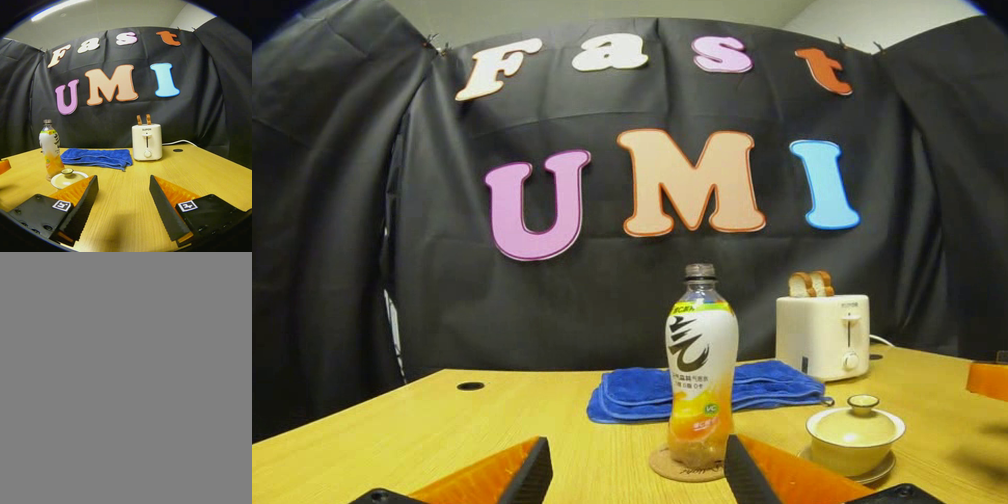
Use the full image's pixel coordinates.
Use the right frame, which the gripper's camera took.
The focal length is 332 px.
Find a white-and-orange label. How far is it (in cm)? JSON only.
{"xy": [700, 375], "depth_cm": 24.9}
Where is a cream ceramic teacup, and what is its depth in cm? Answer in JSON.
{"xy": [855, 434], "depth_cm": 19.5}
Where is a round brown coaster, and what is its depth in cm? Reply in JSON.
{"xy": [670, 466], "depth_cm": 26.7}
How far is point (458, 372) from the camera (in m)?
0.656
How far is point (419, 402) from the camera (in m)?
0.435
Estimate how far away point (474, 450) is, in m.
0.296
